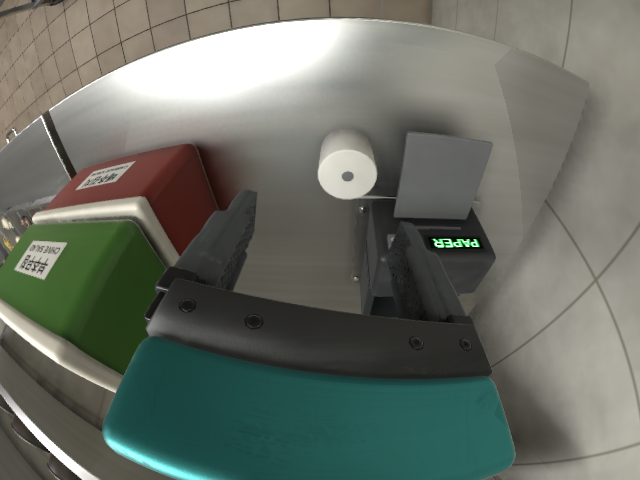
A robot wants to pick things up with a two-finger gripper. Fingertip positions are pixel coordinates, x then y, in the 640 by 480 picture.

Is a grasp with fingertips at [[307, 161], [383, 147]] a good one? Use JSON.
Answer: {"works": true}

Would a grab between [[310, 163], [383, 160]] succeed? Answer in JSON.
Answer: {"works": true}

